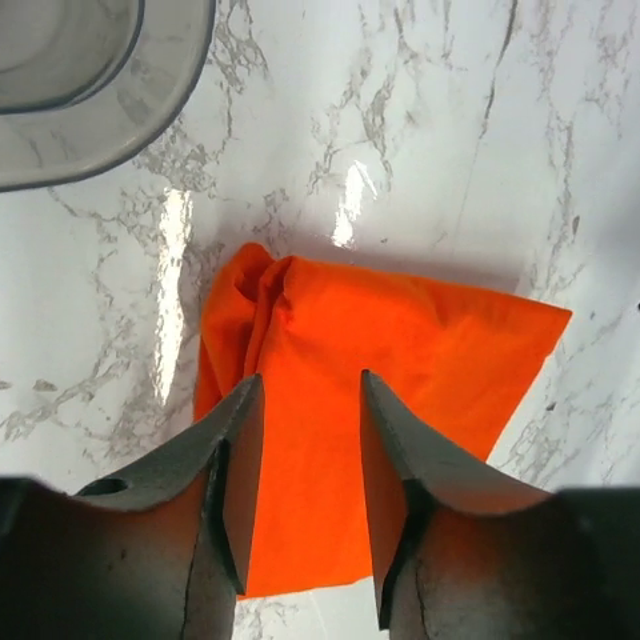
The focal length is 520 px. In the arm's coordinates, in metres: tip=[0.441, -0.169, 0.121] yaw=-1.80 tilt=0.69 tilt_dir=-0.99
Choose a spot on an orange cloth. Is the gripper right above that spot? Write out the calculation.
Orange cloth: pixel (460, 352)
Going straight down, the gripper lands at: (208, 296)
Error right in the picture: about 0.135 m
Error up in the picture: about -0.054 m
Picture right, in the arm's axes = (cos(yaw), sin(yaw)) = (cos(-1.80), sin(-1.80)) = (-0.227, -0.974)
Picture up, in the arm's axes = (-sin(yaw), cos(yaw)) = (0.974, -0.227)
Move = error right * picture right + error up * picture up = 0.135 * (-0.227, -0.974) + (-0.054) * (0.974, -0.227) = (-0.083, -0.119) m
Target = tip + move = (0.441, -0.169) + (-0.083, -0.119) = (0.358, -0.288) m
Length of the move = sqrt((-0.083)^2 + (-0.119)^2) = 0.145 m
Lined up (within 0.02 m)? 0.145 >= 0.02, so no
